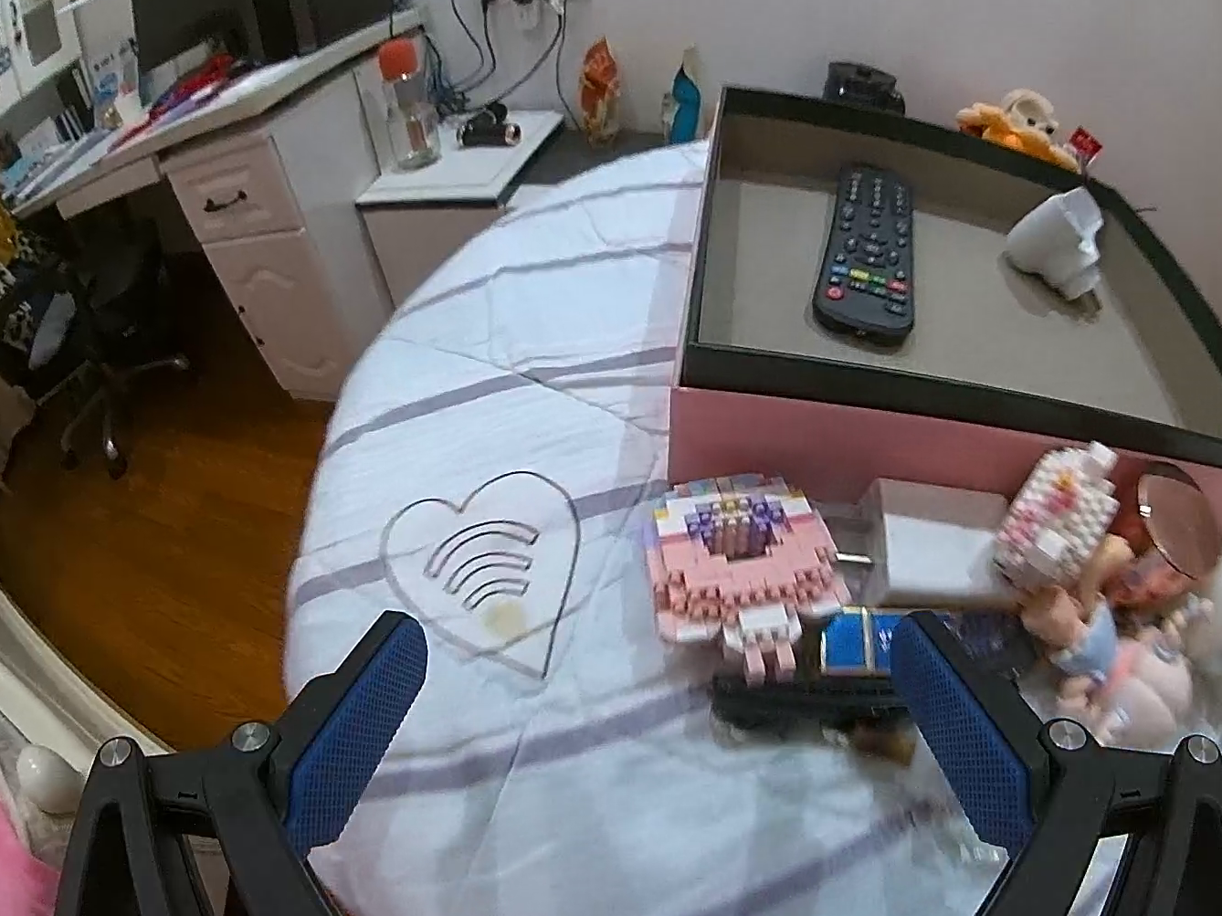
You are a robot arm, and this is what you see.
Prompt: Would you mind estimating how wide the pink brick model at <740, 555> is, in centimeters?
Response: 4.8 cm

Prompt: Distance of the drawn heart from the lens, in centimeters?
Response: 16.2 cm

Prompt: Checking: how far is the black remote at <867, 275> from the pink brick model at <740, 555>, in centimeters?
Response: 15.3 cm

